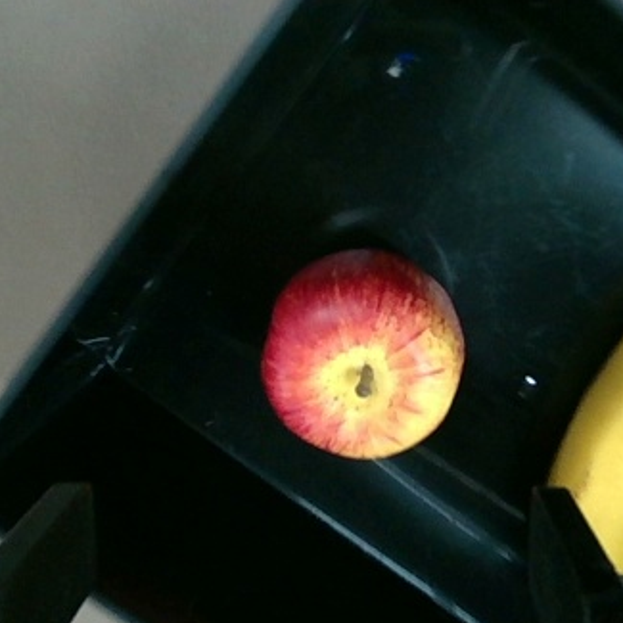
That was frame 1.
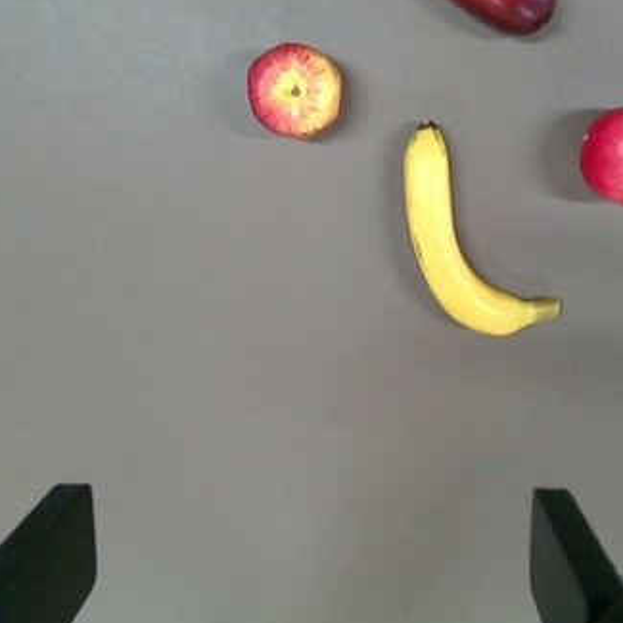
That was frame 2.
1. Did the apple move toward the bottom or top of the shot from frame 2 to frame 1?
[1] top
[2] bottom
[2] bottom
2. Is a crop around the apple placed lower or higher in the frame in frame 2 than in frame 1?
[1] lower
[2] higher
[2] higher
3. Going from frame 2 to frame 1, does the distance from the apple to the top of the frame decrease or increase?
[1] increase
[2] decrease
[1] increase
